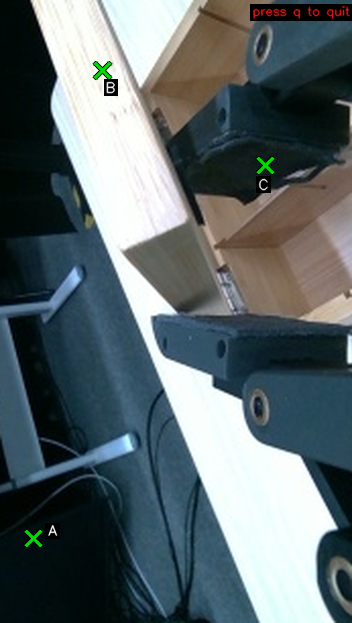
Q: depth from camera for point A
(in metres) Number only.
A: 1.72
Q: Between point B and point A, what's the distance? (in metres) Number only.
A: 1.96
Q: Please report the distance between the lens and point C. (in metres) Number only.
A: 0.09
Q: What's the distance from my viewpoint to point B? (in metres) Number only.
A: 0.08
